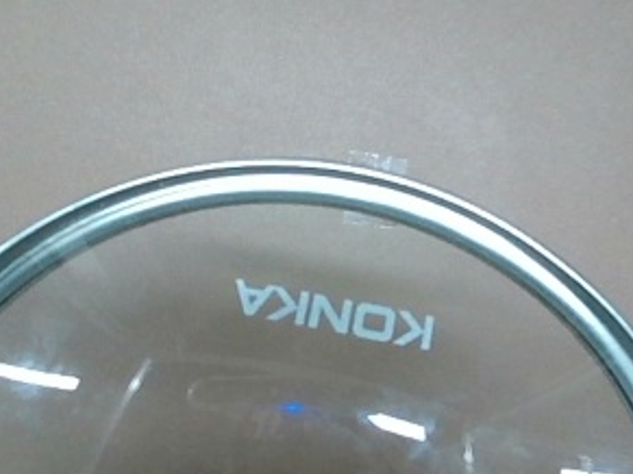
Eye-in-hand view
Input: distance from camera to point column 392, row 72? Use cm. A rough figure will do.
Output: Maybe 35cm.
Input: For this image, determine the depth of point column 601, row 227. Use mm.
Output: Roughly 354mm from the viewpoint.
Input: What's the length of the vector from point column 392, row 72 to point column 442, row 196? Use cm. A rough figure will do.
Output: Around 20cm.
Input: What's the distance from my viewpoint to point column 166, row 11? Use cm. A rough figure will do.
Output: Point column 166, row 11 sits about 35cm away.
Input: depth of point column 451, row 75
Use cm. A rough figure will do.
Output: Roughly 35cm.
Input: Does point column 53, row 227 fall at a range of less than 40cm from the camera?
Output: Yes
